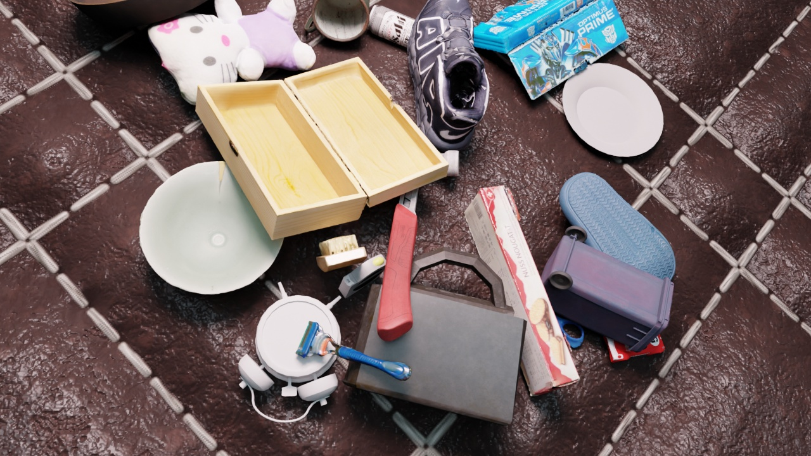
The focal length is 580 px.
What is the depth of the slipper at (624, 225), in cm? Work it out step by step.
Edges: (565, 181), (671, 279)
True size across the view ≈ 20.8 cm
Apparent size = sqrt((671 - 565)^2 + (279 - 181)^2) = 144 px
Depth = focal length * true size / apparent size = 580 * 20.8 / 144 = 83.8 cm
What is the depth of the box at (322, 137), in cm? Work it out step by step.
Edges: (239, 185), (400, 105)
True size across the view ≈ 23.9 cm
Apparent size = sqrt((400 - 239)^2 + (185 - 105)^2) = 180 px
Depth = focal length * true size / apparent size = 580 * 23.9 / 180 = 77.0 cm
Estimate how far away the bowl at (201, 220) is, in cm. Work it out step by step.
Edges: (168, 177), (248, 285)
True size across the view ≈ 17.0 cm
Apparent size = sqrt((248 - 168)^2 + (285 - 177)^2) = 134 px
Depth = focal length * true size / apparent size = 580 * 17.0 / 134 = 73.6 cm
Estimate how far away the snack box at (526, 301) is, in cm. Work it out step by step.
Edges: (481, 188), (555, 388)
True size across the view ≈ 28.3 cm
Apparent size = sqrt((555 - 481)^2 + (388 - 188)^2) = 213 px
Depth = focal length * true size / apparent size = 580 * 28.3 / 213 = 77.1 cm
